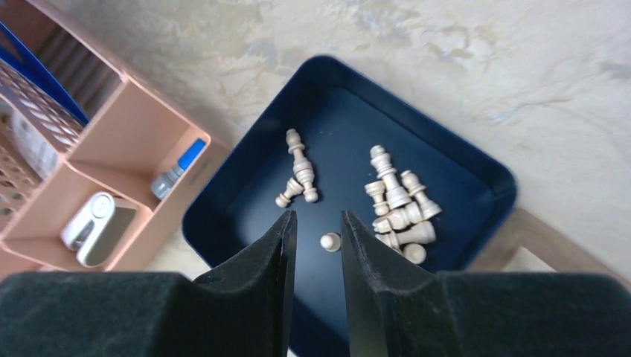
**Question:** How far should I advance the hand so its fingertips are level with the dark blue tray at (347, 117) in inches?
**Answer:** 5.9

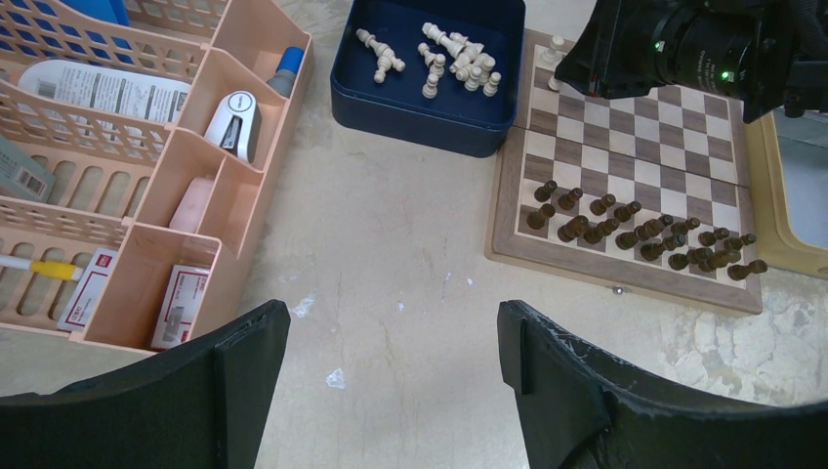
**Question:** How far should I advance the hand so its fingertips are level with the dark blue tray at (461, 121) in inches?
**Answer:** 10.8

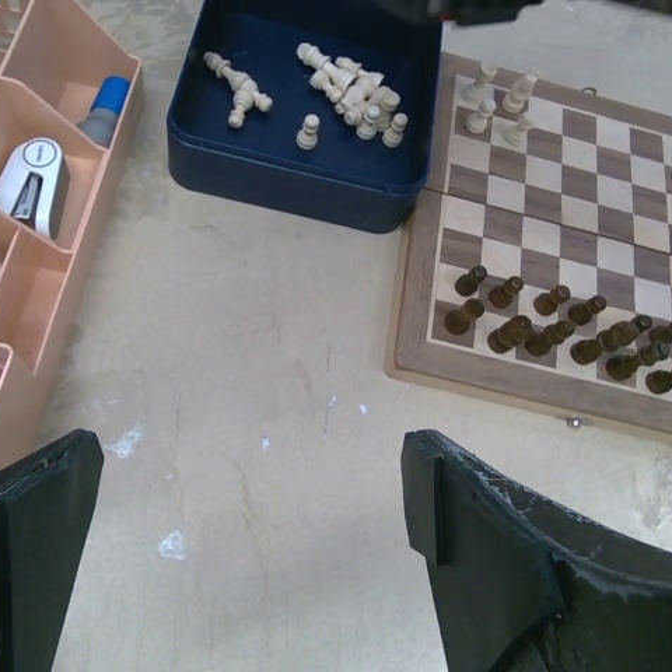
**Question:** How far should I advance the hand so its fingertips are level with the blue tray at (349, 182) in inches?
**Answer:** 10.8

